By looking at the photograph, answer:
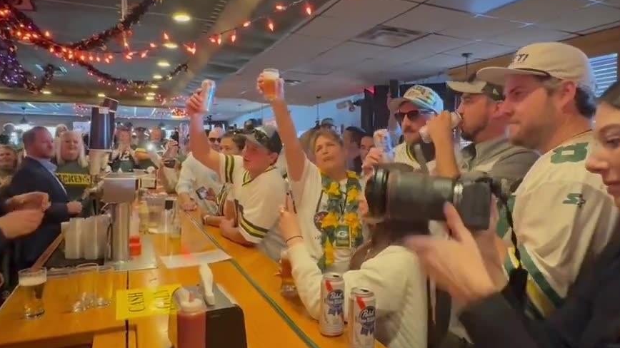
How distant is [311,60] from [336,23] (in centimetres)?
166

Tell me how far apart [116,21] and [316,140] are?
3578 millimetres

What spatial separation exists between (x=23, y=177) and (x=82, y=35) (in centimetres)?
291

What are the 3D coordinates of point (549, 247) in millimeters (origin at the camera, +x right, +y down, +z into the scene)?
(573, 176, 1051)

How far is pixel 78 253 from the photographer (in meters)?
1.82

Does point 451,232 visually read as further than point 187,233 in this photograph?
No

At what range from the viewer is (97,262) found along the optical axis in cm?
178

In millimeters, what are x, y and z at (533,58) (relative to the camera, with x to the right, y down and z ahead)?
(655, -339, 1282)

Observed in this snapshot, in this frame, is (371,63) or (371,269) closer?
(371,269)

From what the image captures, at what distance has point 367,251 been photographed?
4.44 ft

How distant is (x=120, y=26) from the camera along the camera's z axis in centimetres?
362

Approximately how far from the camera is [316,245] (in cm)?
201

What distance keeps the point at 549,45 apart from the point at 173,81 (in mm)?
7756

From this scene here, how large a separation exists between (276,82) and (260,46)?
3.51 metres

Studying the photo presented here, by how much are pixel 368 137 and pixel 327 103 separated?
6529 millimetres

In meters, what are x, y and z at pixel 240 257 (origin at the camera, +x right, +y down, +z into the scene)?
(-0.31, 0.37, 1.98)

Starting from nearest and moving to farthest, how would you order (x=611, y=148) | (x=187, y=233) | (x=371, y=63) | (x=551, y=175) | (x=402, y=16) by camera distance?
(x=611, y=148), (x=551, y=175), (x=187, y=233), (x=402, y=16), (x=371, y=63)

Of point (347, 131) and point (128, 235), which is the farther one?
point (347, 131)

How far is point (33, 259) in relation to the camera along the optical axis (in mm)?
2870

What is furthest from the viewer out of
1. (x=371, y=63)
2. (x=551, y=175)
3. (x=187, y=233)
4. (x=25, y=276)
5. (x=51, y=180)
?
(x=371, y=63)

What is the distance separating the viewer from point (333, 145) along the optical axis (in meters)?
2.09

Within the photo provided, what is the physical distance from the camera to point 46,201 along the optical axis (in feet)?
5.77

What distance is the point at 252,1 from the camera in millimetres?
3687
